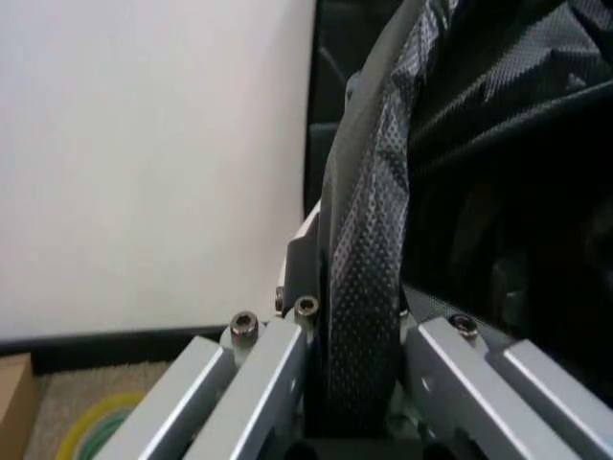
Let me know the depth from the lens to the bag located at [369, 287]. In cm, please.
About 8.2 cm

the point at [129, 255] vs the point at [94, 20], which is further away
The point at [129, 255]

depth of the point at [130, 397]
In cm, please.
About 40.5 cm

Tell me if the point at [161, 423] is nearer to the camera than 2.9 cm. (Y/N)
N

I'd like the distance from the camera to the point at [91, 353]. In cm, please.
About 45.8 cm

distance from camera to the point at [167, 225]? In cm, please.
About 41.3 cm

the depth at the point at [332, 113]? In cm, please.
About 36.6 cm

